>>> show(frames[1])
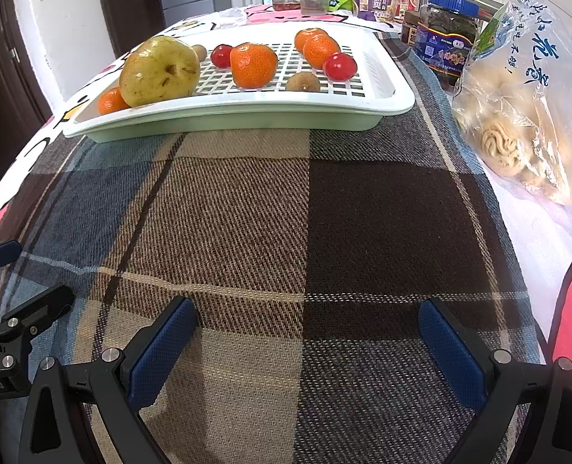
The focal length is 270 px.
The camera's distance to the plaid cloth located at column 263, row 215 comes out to 6 in.
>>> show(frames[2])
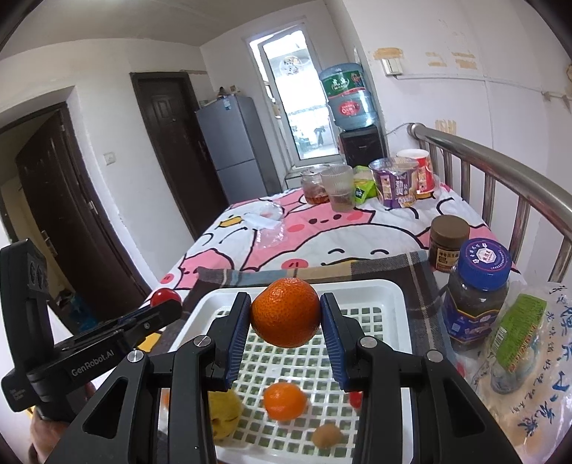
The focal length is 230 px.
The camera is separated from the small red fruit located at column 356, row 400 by 6 in.
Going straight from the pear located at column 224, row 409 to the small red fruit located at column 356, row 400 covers 5 in.
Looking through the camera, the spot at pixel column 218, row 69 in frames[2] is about 92 in away.
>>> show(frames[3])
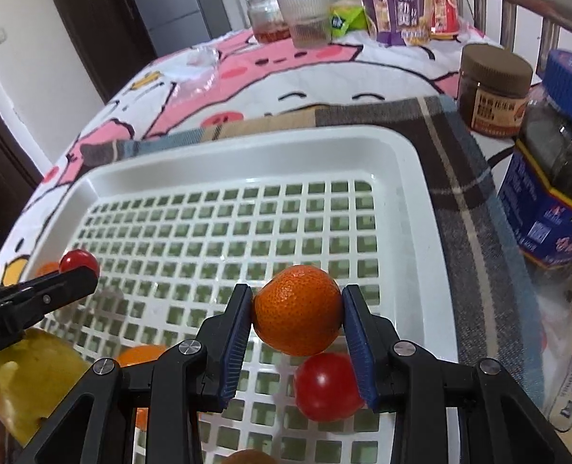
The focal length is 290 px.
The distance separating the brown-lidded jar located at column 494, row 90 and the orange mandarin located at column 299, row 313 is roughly 9 in.
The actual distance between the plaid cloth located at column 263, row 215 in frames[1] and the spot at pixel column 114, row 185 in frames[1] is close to 5 in.
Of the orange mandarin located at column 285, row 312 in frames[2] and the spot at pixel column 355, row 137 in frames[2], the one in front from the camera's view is the orange mandarin located at column 285, row 312 in frames[2].
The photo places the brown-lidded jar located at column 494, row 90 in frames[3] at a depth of 7 in.
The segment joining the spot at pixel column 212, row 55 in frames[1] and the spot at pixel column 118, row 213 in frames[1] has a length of 8 in.
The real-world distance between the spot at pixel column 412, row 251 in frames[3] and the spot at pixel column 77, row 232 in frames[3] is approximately 11 in.
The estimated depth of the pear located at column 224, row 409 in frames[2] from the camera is 6 in.
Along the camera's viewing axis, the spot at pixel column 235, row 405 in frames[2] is 7 in out.
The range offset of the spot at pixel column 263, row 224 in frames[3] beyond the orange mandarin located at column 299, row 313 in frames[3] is 3 in.
